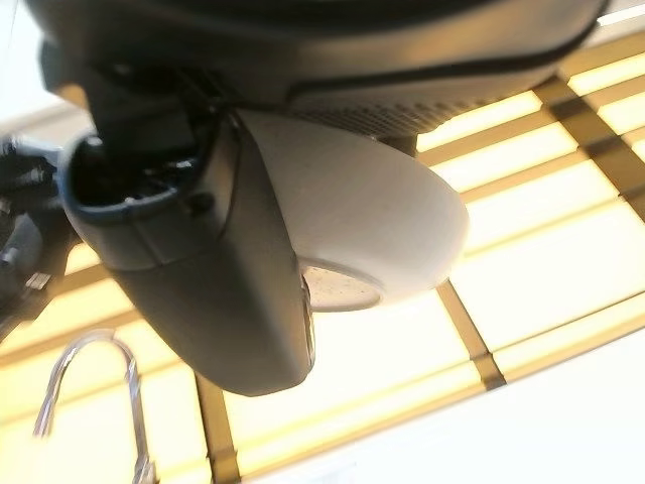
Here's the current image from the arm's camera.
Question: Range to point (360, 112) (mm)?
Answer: Point (360, 112) has a depth from the camera of 63mm.

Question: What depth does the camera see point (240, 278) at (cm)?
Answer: The estimated depth of point (240, 278) from the camera is 6.5cm.

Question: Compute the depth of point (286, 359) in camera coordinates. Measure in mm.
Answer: The estimated depth of point (286, 359) from the camera is 100mm.

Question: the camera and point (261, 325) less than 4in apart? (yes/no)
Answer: Yes.

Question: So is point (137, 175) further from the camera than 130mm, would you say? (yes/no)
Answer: No.

